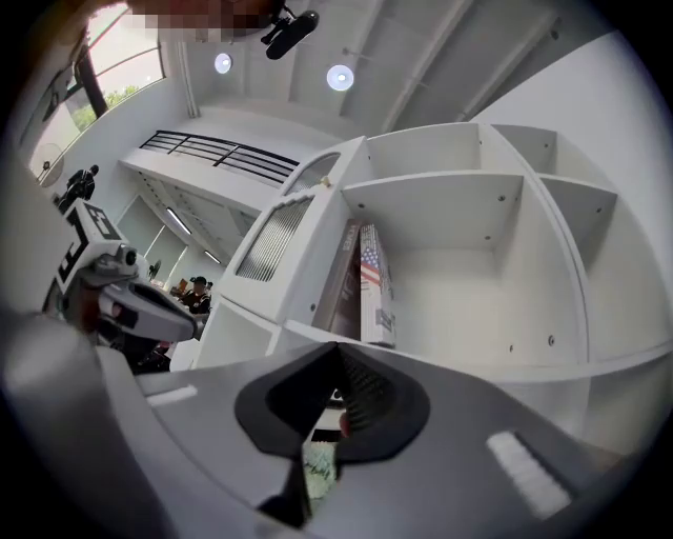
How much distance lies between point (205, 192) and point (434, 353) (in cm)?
301.2

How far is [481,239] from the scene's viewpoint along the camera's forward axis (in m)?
0.326

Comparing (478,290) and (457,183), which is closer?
(457,183)

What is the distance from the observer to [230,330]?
38.0 cm

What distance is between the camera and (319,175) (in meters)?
0.453

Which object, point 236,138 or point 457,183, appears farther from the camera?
point 236,138

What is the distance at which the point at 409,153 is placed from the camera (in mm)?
461

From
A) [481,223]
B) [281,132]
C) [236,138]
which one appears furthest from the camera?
[281,132]

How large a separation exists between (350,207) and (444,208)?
22.4 centimetres

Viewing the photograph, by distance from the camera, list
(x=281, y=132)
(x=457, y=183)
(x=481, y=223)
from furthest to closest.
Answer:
(x=281, y=132) > (x=481, y=223) > (x=457, y=183)

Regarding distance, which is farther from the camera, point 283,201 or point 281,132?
point 281,132

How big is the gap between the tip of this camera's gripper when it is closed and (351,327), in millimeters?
235

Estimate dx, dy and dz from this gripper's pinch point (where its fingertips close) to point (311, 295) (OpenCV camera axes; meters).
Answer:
(-0.041, -0.001, 0.178)

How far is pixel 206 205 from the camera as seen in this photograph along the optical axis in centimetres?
233.8

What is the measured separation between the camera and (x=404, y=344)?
351mm

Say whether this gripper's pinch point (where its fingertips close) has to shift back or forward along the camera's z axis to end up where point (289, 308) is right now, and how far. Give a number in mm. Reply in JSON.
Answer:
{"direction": "forward", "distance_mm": 137}

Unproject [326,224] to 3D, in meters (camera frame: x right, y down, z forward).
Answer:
(-0.024, -0.087, 0.320)

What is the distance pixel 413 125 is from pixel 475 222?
13.196 feet

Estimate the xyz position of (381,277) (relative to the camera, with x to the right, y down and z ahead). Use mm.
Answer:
(82, 20, 298)

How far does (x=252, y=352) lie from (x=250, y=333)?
0.209 feet

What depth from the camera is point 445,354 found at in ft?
0.970

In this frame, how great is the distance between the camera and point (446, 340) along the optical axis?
0.308 metres

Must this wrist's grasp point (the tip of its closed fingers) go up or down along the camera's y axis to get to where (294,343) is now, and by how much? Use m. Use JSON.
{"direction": "down", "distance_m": 0.076}

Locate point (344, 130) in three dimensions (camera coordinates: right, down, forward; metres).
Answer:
(0.138, -3.102, 2.950)

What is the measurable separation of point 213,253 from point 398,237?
19.974 feet

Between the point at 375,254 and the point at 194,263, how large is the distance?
7.078 metres

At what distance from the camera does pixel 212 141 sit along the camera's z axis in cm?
215.7
